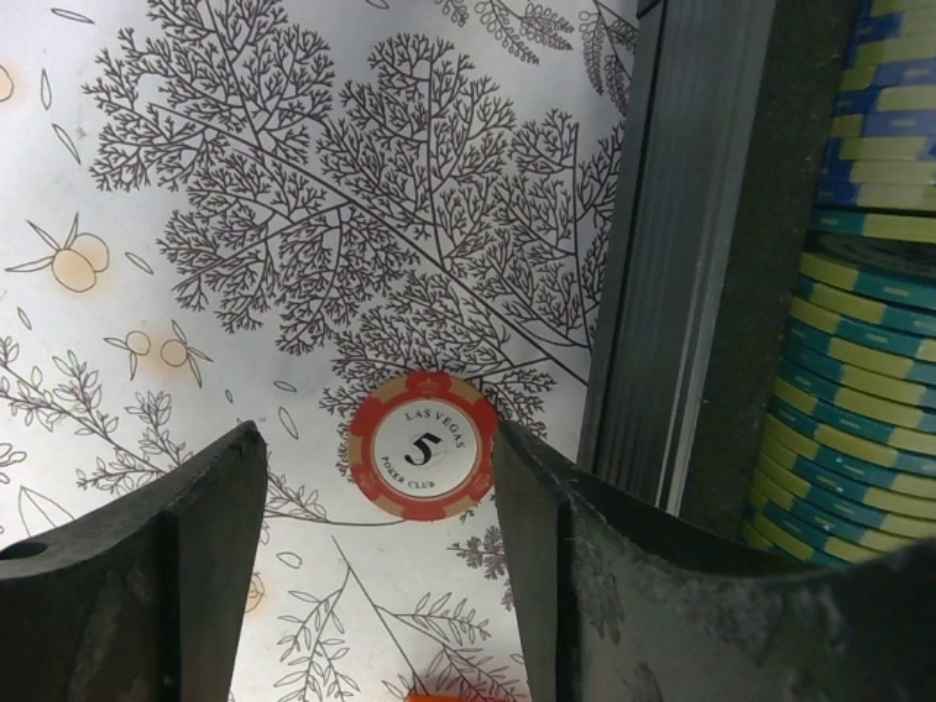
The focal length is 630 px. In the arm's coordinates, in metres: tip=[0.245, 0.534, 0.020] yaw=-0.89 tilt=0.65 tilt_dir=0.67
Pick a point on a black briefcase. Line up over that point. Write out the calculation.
Black briefcase: at (676, 263)
Where the gripper would land: (378, 420)
Offset right in the image: about 0.052 m
Offset up in the image: about 0.042 m
Image right, in the arm's axes = (cos(yaw), sin(yaw)) = (cos(-0.89), sin(-0.89)) = (0.629, -0.777)
Image up, in the arm's axes = (-sin(yaw), cos(yaw)) = (0.777, 0.629)
Move = offset right * image right + offset up * image up = 0.052 * (0.629, -0.777) + 0.042 * (0.777, 0.629) = (0.065, -0.014) m
Goal = tip + move = (0.245, 0.534) + (0.065, -0.014) = (0.310, 0.520) m
Distance to move = sqrt(0.065^2 + (-0.014)^2) = 0.066 m
Lined up already (within 0.02 m)? 0.066 >= 0.02, so no
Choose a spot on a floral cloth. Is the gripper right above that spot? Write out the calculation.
Floral cloth: at (21, 192)
Where the gripper would land: (378, 420)
Offset right in the image: about -0.083 m
Offset up in the image: about 0.057 m
Image right, in the arm's axes = (cos(yaw), sin(yaw)) = (cos(-0.89), sin(-0.89)) = (0.629, -0.777)
Image up, in the arm's axes = (-sin(yaw), cos(yaw)) = (0.777, 0.629)
Move = offset right * image right + offset up * image up = -0.083 * (0.629, -0.777) + 0.057 * (0.777, 0.629) = (-0.008, 0.100) m
Goal = tip + move = (0.245, 0.534) + (-0.008, 0.100) = (0.237, 0.634) m
Distance to move = sqrt((-0.008)^2 + 0.100^2) = 0.100 m
Lined up (within 0.02 m)? 0.100 >= 0.02, so no
